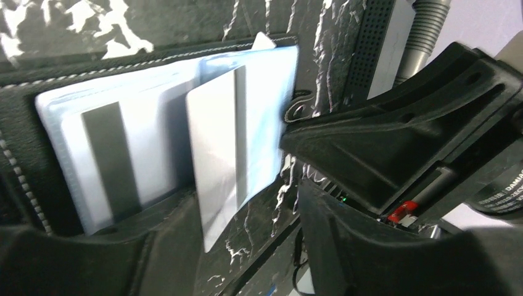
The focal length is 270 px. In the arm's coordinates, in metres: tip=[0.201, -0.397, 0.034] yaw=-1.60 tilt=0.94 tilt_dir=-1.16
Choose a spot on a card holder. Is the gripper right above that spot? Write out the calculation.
Card holder: at (29, 166)
Where the gripper would land: (237, 174)
Offset right in the picture ≈ -0.082 m
Offset up in the picture ≈ 0.044 m
Picture right, in the arm's axes = (cos(yaw), sin(yaw)) = (cos(-1.60), sin(-1.60)) = (-0.029, -1.000)
Picture up, in the arm's axes = (-sin(yaw), cos(yaw)) = (1.000, -0.029)
Move = offset right × picture right + offset up × picture up = -0.082 × (-0.029, -1.000) + 0.044 × (1.000, -0.029) = (0.046, 0.081) m
New position = tip + move = (0.201, -0.397) + (0.046, 0.081) = (0.247, -0.316) m
Length of the move = √(0.046² + 0.081²) = 0.093 m
Lined up (within 0.02 m)? 0.093 ≥ 0.02, so no
